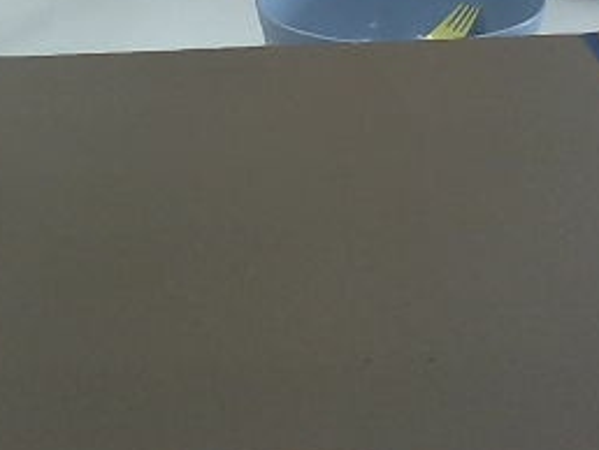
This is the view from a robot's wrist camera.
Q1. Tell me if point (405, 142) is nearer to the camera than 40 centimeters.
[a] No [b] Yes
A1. a

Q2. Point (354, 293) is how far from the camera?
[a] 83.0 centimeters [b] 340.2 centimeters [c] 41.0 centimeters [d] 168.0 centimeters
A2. c

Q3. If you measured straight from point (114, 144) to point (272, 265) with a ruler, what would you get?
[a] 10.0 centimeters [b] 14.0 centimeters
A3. b

